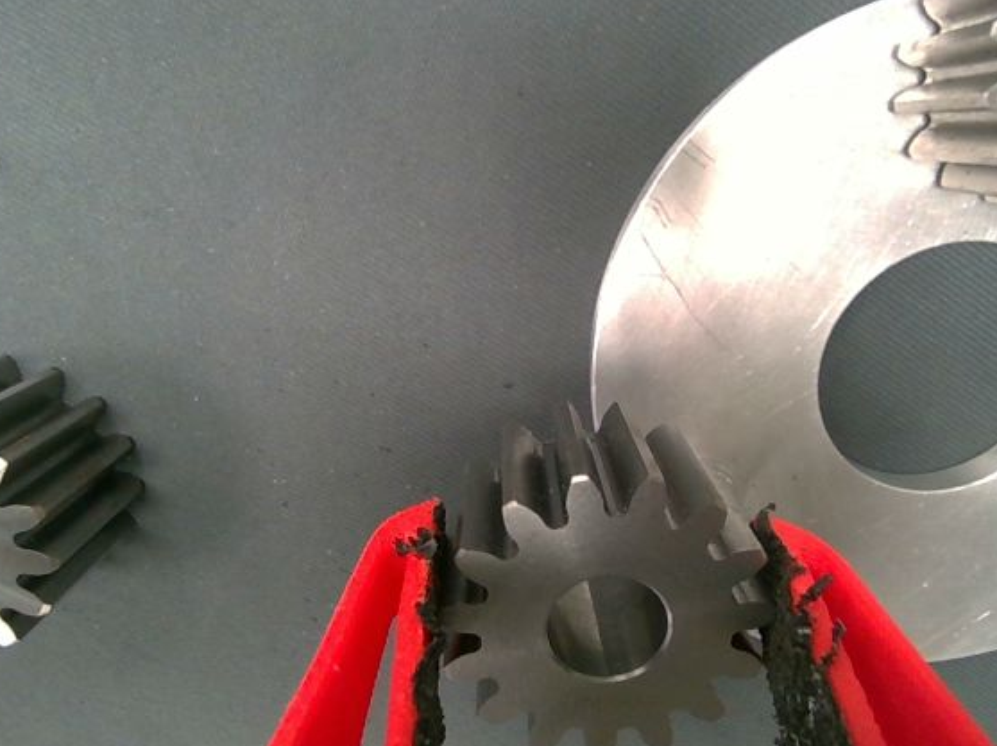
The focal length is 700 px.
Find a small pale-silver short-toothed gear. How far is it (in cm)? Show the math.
Position in the image: (602, 598)
Edges: (456, 563), (768, 603)
Size in pixels = √((768 - 456)² + (603 - 563)²) = 315 px
Actual size ≈ 3.8 cm
Distance from the camera = focal length · actual size / size in pixels = 700 · 3.8 / 315 = 8.4 cm
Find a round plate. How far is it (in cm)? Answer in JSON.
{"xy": [790, 197], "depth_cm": 12.2}
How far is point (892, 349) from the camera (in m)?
0.138
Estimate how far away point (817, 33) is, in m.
0.114
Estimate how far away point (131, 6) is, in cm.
11.9
